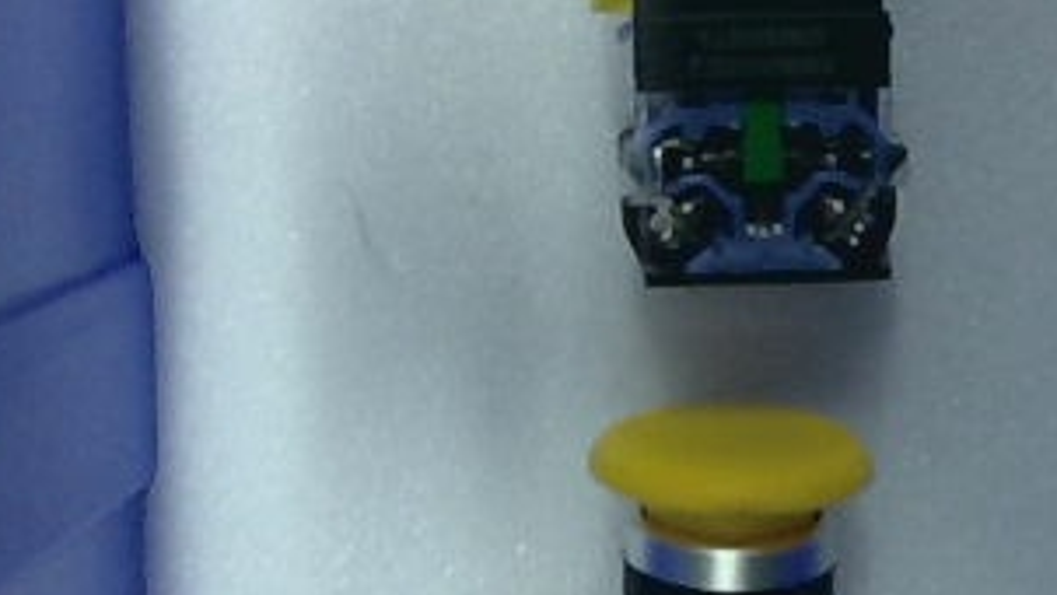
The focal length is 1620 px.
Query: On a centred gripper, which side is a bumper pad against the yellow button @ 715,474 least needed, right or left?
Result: left
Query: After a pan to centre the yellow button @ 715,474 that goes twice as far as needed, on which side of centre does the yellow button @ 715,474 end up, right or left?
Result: left
